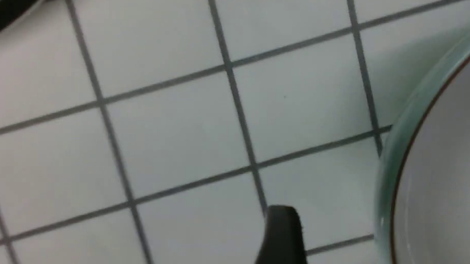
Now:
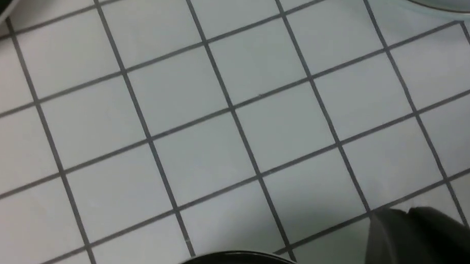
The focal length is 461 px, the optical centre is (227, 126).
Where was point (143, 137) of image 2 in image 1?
[246, 163]
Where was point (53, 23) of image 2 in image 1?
out of view
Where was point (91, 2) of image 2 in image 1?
out of view
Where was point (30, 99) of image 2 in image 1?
[91, 97]
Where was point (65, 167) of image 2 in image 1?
[136, 195]
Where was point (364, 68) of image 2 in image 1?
out of view
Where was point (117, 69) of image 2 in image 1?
[219, 60]
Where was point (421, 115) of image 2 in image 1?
out of view
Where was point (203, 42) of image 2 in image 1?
[350, 31]
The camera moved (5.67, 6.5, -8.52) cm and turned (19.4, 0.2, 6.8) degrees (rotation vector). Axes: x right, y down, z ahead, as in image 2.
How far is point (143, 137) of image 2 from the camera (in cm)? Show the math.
In image 1: (246, 163)
Lens distortion: small
With the camera's turn undone = (246, 163) rotated by (-19.4, -0.2, -6.8) degrees = (261, 328)
Shift in y = 328 − 137 = 191 px
Pixels from centre = 328 − 126 = 202 px
Depth = (focal length × move down − pixels from centre × move ahead) / shift = (461 × 6.5 − 202 × (-8.52)) / 191 = (2996.5 − (-1721.04)) / 191 = 4717.54 / 191 = 24.7 cm
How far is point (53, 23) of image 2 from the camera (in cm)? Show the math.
In image 1: out of view, so can't triangulate
Estimated depth ≈ 25.1 cm
